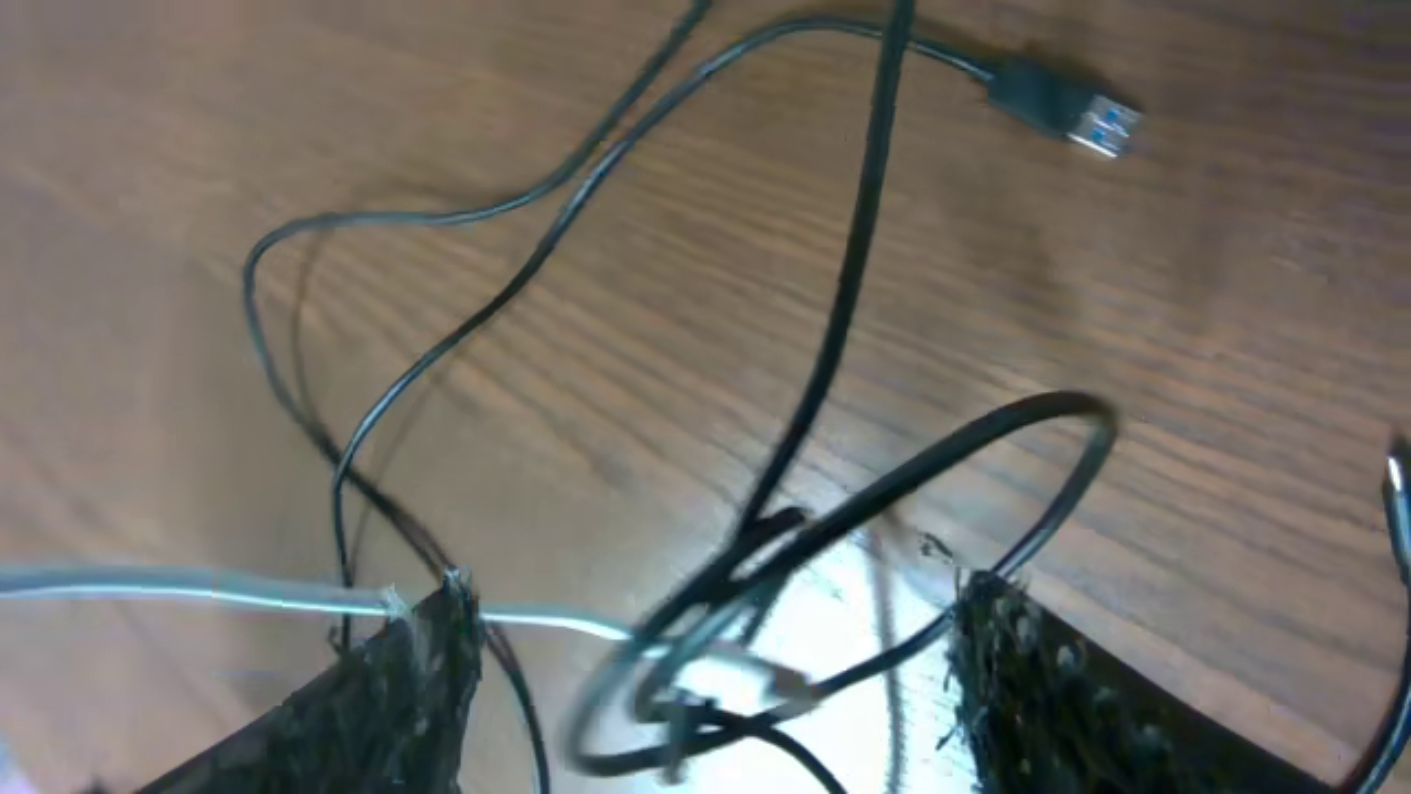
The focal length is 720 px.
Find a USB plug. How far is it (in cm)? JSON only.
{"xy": [1050, 100], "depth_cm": 20.4}
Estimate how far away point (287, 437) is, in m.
0.377
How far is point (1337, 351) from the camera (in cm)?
18.1
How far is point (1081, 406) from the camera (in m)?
0.207
